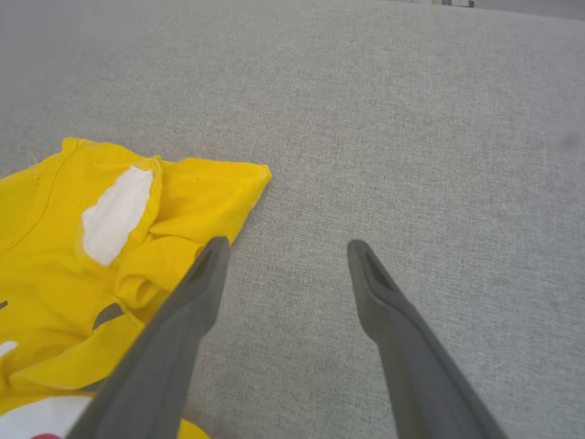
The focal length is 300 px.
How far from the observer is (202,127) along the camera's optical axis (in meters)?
0.227

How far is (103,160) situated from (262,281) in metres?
0.140

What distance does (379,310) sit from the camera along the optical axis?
80 millimetres

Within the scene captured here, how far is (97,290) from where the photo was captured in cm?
17.9

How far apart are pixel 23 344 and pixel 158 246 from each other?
0.112 metres

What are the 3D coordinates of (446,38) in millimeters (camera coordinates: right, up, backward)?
(130, 153, -255)

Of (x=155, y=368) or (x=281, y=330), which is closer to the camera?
(x=155, y=368)

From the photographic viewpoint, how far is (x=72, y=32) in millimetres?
292

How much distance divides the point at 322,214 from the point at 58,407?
17.0 cm

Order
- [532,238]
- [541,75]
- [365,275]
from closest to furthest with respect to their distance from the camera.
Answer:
[365,275] → [532,238] → [541,75]

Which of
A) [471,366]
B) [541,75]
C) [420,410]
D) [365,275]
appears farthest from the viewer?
[541,75]

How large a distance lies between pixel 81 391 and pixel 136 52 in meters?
0.277

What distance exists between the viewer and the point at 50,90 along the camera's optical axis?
0.257 metres

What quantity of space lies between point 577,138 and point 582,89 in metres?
0.051

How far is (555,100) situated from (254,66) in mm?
231

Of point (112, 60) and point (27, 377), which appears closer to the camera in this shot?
point (27, 377)

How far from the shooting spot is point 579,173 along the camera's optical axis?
0.656ft

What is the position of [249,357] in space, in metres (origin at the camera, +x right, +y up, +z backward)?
(-0.025, -0.079, -0.172)

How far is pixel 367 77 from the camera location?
239 millimetres

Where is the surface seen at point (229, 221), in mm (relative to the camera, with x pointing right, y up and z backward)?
(-37, -1, -176)

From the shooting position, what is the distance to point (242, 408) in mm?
165

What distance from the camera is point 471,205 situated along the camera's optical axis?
0.194 meters

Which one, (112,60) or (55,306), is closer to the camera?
(55,306)
